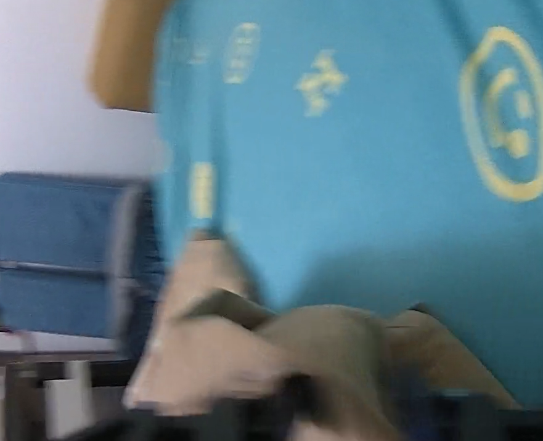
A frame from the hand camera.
Next: the spot at pixel <299, 297> or the spot at pixel <135, 77>, which is closer to the camera?
The spot at pixel <299, 297>.
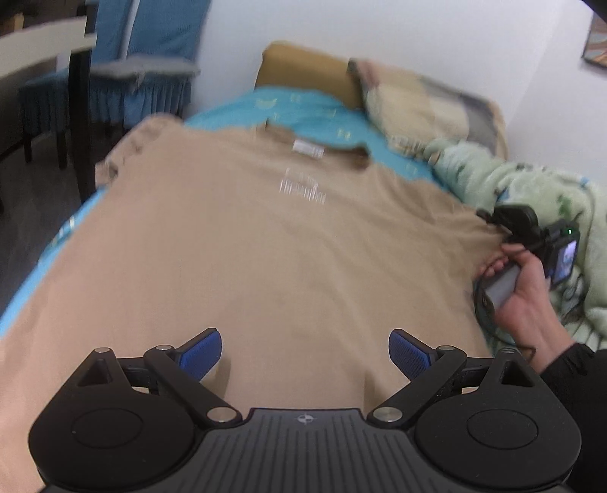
Next: the spot at pixel <227, 55> or the tan T-shirt at <266, 243>, which is closer to the camera?
The tan T-shirt at <266, 243>.
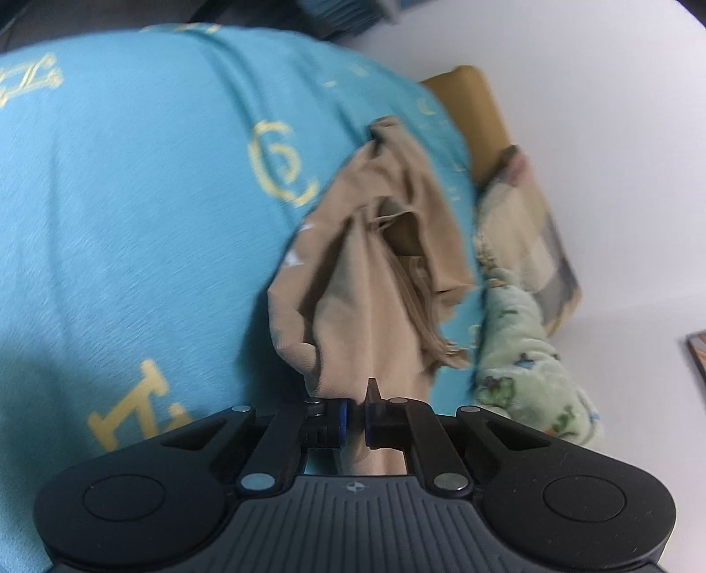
Next: the spot at pixel <275, 75> or the spot at pixel <104, 176>, which is closer to the camera?
The spot at pixel <104, 176>.
